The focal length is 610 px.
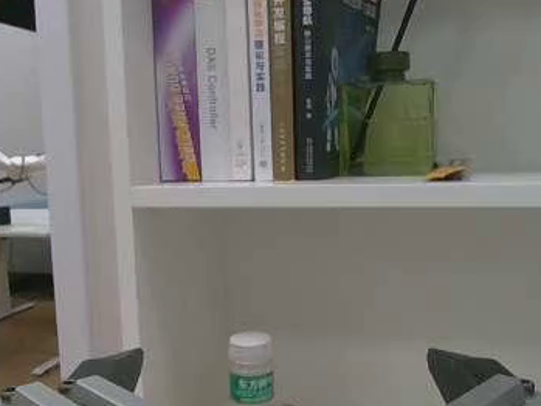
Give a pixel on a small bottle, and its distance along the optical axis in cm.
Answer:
(253, 371), 54.4 cm

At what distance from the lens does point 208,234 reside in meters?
0.719

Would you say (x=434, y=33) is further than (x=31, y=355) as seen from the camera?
No

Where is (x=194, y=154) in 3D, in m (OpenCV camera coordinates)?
(-0.073, -0.047, 0.581)

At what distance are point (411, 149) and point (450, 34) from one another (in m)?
0.182

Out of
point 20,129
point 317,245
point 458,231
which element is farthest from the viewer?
point 20,129

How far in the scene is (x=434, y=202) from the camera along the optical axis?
1.561ft

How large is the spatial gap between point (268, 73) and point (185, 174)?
125mm

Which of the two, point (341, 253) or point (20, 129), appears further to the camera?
point (20, 129)

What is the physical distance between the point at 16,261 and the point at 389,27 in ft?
15.379

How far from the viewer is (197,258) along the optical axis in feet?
2.251

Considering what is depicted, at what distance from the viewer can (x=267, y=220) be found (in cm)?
75.8

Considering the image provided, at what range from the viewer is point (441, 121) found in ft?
2.269

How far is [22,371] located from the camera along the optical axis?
10.090ft

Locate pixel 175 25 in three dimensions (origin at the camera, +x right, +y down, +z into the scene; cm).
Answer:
(-8.9, -16.7, 57.2)

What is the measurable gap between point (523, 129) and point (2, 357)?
329.9 cm

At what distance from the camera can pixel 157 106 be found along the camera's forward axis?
0.585 m

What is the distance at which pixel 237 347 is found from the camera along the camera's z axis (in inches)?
21.38
